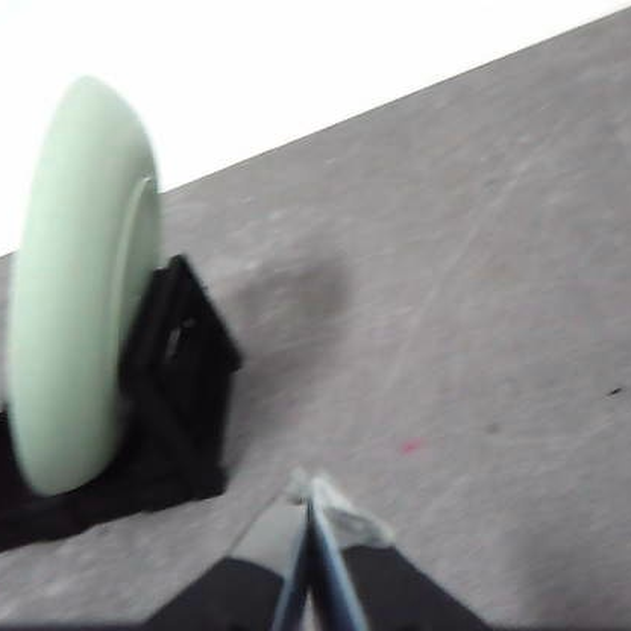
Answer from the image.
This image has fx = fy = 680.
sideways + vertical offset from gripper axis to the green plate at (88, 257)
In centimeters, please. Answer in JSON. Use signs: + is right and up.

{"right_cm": -8.2, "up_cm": 1.7}

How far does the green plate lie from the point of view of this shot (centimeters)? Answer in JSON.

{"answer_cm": 25.3}

